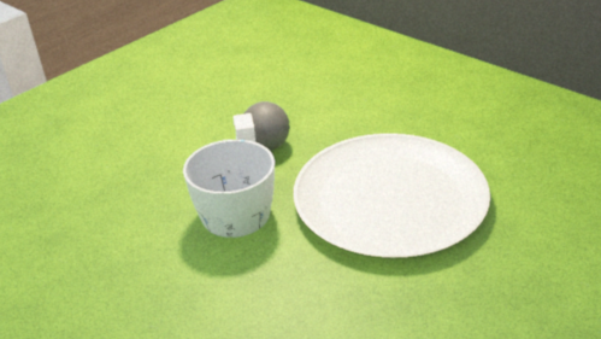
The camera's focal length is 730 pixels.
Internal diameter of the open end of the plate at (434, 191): 9.1 inches
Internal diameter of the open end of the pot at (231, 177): 3.9 inches
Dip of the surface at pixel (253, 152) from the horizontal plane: 87°
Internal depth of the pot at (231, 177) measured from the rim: 2.8 inches
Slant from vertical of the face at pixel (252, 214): 10°
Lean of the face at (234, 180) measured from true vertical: 12°
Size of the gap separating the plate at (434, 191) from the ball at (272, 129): 2.0 inches
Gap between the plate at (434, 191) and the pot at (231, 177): 1.0 inches
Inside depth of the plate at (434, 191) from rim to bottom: 0.6 inches
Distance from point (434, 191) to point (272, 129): 8.8 inches
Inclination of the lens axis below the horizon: 37°
